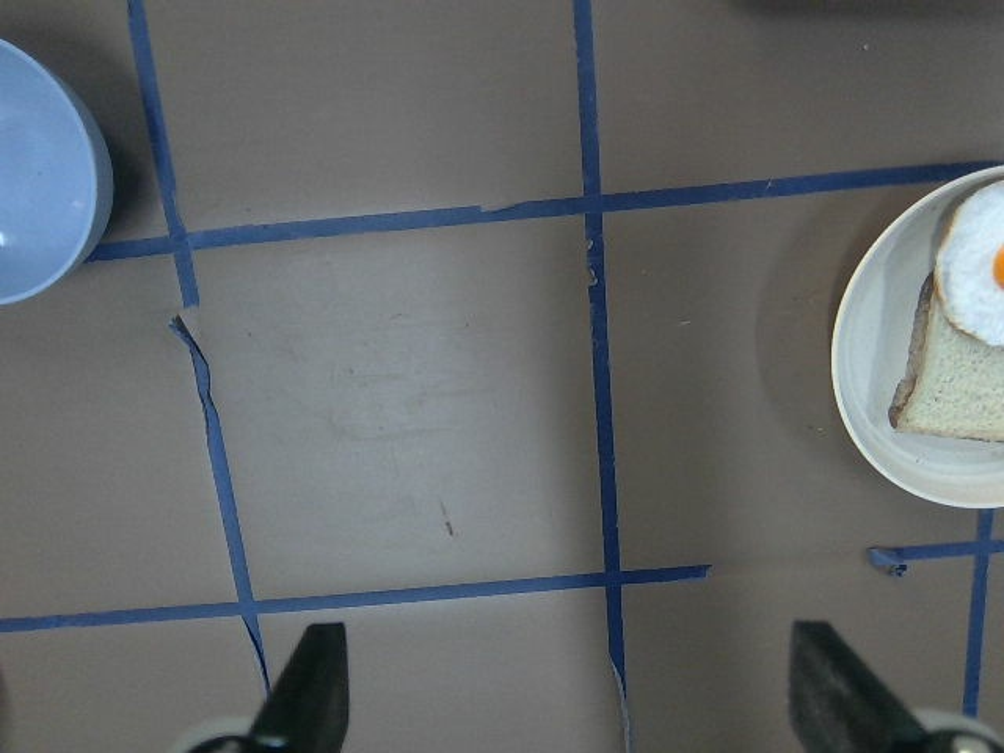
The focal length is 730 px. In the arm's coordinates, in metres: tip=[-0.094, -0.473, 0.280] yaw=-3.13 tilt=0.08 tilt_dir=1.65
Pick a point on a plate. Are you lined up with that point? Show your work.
Plate: pixel (949, 471)
Going straight down, the gripper lands at: (526, 382)
Offset right in the image ≈ 0.258 m
Offset up in the image ≈ -0.060 m
Image right, in the arm's axes = (cos(yaw), sin(yaw)) = (cos(-3.13), sin(-3.13)) = (-1.000, -0.012)
Image up, in the arm's axes = (-sin(yaw), cos(yaw)) = (0.012, -1.000)
Move = offset right * image right + offset up * image up = 0.258 * (-1.000, -0.012) + (-0.060) * (0.012, -1.000) = (-0.259, 0.057) m
Goal = tip + move = (-0.094, -0.473) + (-0.259, 0.057) = (-0.353, -0.416) m
Length of the move = sqrt((-0.259)^2 + 0.057^2) = 0.265 m
Lined up (within 0.02 m)? 0.265 >= 0.02, so no
